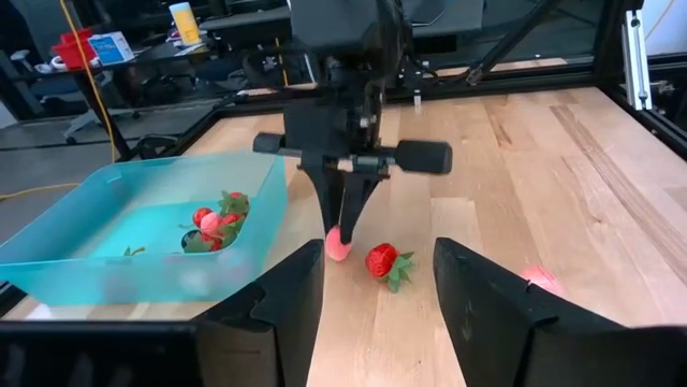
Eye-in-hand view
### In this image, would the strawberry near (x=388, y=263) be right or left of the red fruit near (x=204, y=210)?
Right

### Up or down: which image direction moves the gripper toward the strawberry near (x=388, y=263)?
Down

